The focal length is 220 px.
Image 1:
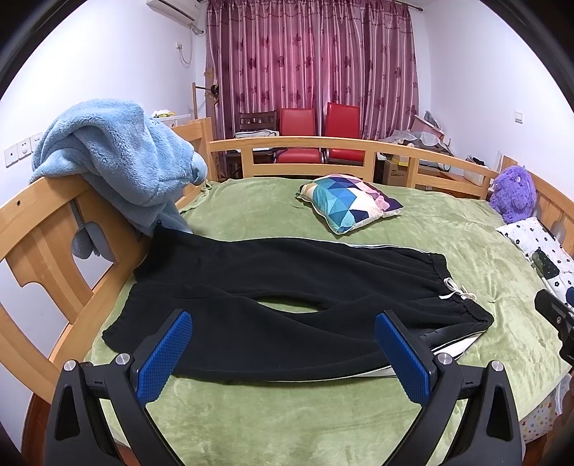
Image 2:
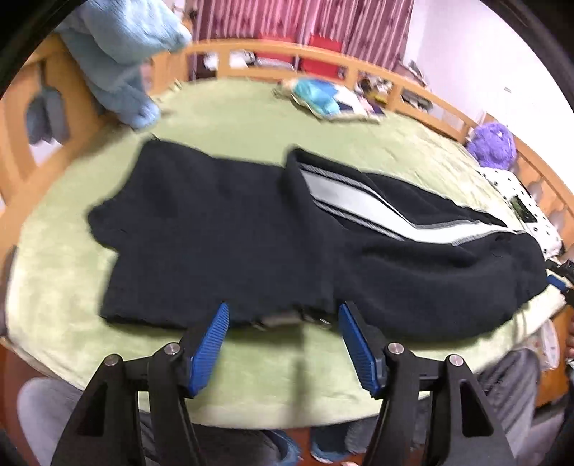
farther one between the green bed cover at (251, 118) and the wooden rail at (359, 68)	wooden rail
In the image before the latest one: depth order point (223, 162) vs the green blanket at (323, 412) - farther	point (223, 162)
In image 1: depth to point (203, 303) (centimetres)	48.1
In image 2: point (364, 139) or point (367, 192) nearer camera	point (367, 192)
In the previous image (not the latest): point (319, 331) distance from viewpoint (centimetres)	40.0
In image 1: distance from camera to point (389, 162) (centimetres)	173.5
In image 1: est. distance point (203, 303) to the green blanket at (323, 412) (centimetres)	34.8
